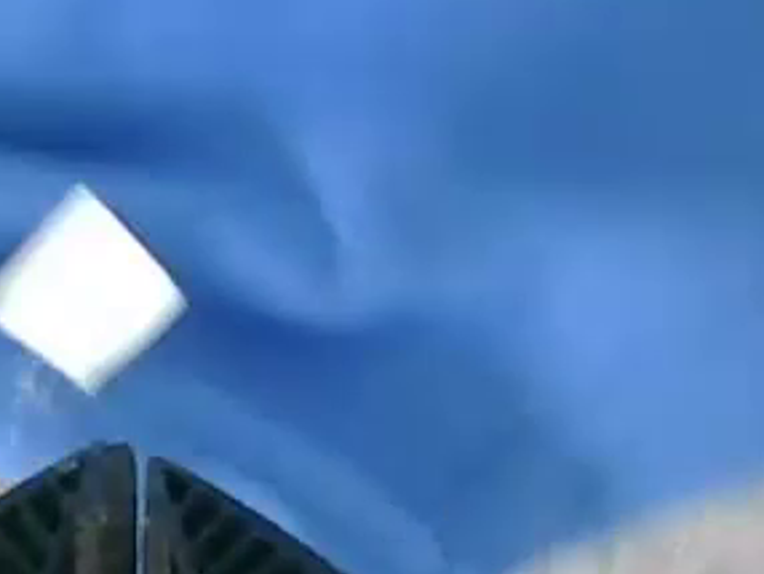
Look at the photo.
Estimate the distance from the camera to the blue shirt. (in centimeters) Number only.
16
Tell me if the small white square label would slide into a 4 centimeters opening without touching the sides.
yes
